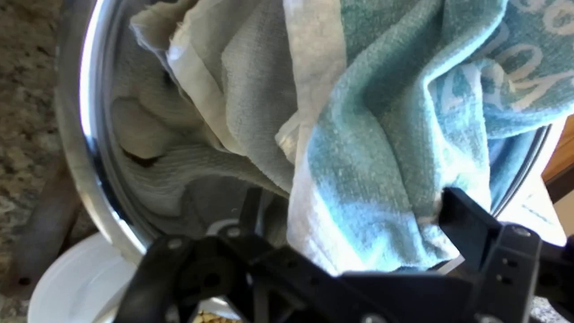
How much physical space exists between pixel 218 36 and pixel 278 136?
59mm

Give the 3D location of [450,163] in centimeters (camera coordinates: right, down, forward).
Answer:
(7.1, 0.1, 14.6)

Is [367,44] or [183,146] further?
[183,146]

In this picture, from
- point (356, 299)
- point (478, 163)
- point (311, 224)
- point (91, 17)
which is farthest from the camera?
point (478, 163)

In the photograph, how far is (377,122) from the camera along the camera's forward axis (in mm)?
151

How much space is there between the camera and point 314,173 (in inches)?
5.49

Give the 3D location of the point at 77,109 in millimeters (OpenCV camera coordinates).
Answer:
(-78, -19, 121)

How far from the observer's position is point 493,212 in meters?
0.205

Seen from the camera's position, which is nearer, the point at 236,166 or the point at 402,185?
the point at 402,185

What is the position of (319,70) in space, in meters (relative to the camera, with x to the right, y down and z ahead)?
(0.014, -0.042, 0.152)

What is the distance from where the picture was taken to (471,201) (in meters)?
0.140

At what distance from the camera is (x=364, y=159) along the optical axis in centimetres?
13.8

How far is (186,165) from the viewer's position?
19.9 centimetres

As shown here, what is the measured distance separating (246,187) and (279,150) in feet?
0.149

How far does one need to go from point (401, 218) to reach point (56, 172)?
0.653ft

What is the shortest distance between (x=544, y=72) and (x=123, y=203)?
20.0cm

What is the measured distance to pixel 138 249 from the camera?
15.0 cm

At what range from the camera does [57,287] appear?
225 millimetres

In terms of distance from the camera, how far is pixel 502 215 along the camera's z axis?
20.4 centimetres

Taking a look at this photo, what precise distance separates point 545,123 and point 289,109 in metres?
0.128

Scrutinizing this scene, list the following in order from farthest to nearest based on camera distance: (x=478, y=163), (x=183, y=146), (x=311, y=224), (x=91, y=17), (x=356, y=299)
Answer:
(x=183, y=146) > (x=478, y=163) > (x=311, y=224) > (x=91, y=17) > (x=356, y=299)

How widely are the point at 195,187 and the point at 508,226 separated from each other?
16.0 centimetres

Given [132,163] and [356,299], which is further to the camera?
[132,163]
